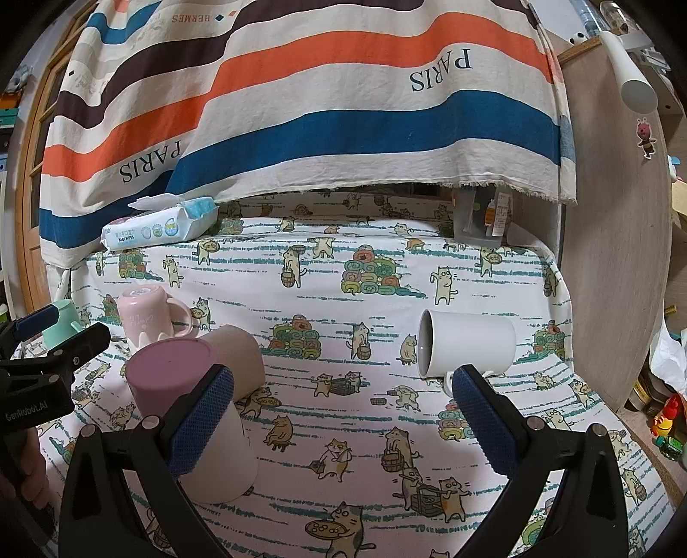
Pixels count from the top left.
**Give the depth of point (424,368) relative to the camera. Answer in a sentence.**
The camera is separated from point (424,368) by 31 cm.

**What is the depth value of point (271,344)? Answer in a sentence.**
Relative to the camera, point (271,344) sits at a depth of 36 cm.

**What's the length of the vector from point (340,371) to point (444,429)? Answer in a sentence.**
The actual distance between point (340,371) and point (444,429) is close to 14 cm.

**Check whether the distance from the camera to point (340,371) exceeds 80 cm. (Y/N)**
N

